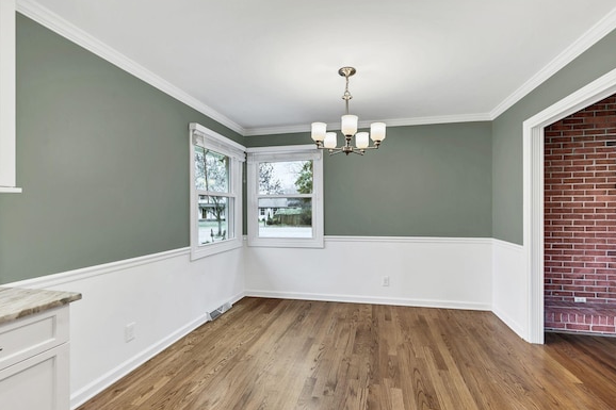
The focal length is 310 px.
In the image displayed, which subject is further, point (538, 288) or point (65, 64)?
point (538, 288)

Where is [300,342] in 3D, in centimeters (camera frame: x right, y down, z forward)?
(-7, 132, 290)

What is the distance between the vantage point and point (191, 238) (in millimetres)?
3229

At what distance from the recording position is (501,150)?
11.4 feet

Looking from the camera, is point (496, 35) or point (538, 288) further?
point (538, 288)

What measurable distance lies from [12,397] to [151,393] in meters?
1.10

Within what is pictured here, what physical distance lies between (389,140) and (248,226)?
7.58 feet

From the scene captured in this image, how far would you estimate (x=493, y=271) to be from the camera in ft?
12.0

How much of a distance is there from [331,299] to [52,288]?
3056mm

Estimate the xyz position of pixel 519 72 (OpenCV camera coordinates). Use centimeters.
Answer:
(183, -114, 260)

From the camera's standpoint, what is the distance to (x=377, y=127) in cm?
256

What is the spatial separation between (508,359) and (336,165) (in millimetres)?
2840

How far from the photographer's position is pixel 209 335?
3.07 m

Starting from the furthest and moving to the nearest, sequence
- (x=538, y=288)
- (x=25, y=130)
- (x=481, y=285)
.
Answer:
(x=481, y=285)
(x=538, y=288)
(x=25, y=130)

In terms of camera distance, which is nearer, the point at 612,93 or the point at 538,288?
the point at 612,93

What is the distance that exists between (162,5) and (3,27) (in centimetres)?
73

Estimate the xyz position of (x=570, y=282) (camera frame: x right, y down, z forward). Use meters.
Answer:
(2.88, 0.85, 3.21)

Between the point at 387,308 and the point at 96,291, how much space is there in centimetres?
309

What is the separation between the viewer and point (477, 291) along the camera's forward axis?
12.3 feet

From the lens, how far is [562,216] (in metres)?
3.23

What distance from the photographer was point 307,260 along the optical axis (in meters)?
4.28

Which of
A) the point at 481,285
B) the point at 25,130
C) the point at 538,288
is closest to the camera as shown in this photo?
the point at 25,130

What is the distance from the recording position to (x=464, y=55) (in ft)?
7.59
